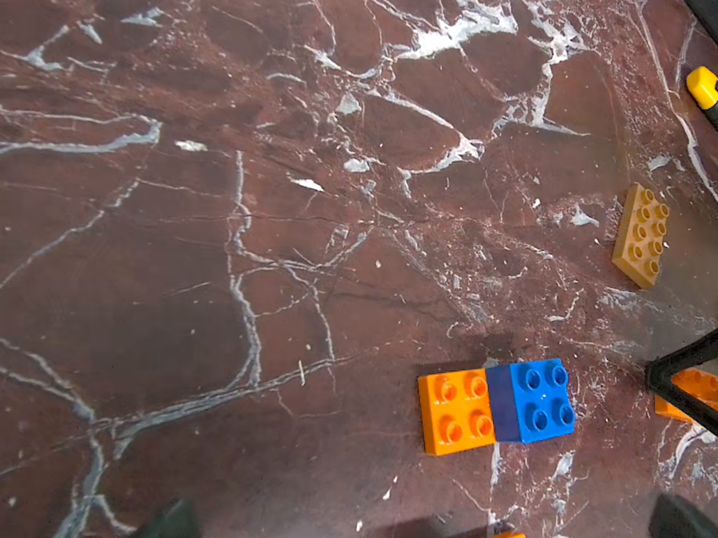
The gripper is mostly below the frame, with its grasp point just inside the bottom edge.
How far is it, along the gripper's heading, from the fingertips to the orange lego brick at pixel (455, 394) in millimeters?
96 millimeters.
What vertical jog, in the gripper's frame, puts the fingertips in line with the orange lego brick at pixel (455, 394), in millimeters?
58 millimeters down.
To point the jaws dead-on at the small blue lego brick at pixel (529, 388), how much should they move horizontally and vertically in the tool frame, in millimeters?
47 millimeters right, 54 millimeters down.
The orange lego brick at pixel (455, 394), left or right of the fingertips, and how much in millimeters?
15 millimeters right.
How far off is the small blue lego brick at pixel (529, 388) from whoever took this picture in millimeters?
205 millimeters.
